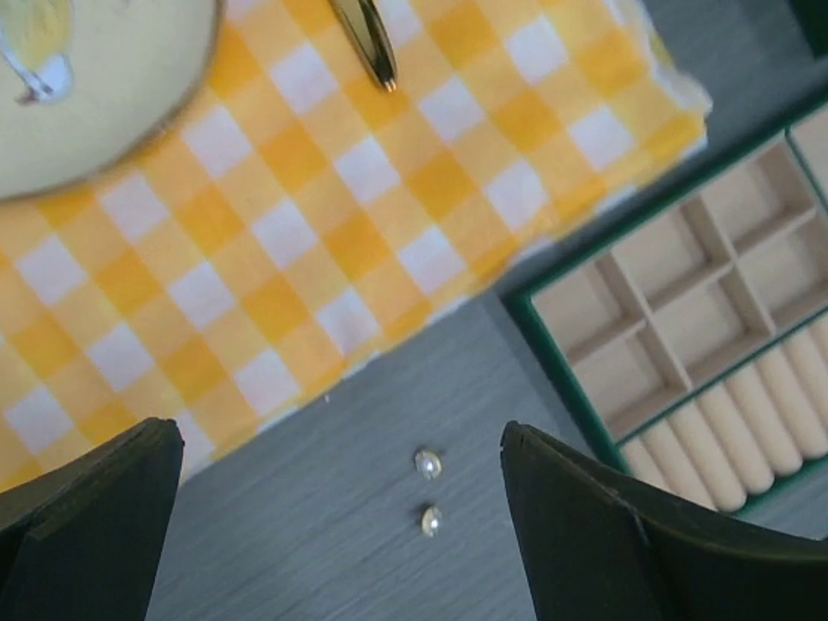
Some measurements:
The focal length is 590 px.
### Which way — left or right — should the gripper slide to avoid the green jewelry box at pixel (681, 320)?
left

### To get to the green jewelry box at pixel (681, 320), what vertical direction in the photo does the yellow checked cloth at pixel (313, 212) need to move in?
down

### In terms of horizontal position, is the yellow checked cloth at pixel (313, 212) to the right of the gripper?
No.

